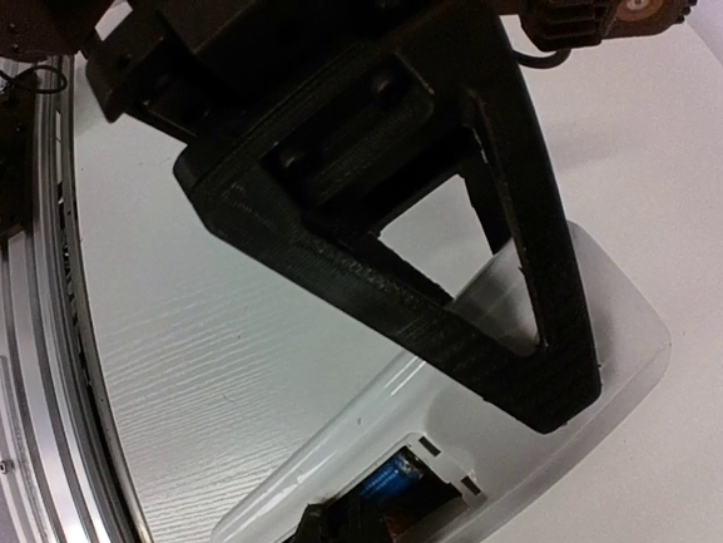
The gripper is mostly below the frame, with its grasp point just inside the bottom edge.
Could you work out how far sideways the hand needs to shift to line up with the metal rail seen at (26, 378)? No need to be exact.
232 mm left

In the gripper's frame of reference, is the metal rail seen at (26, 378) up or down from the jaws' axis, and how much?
76 mm down

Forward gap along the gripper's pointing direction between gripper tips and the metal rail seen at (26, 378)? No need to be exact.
147 mm

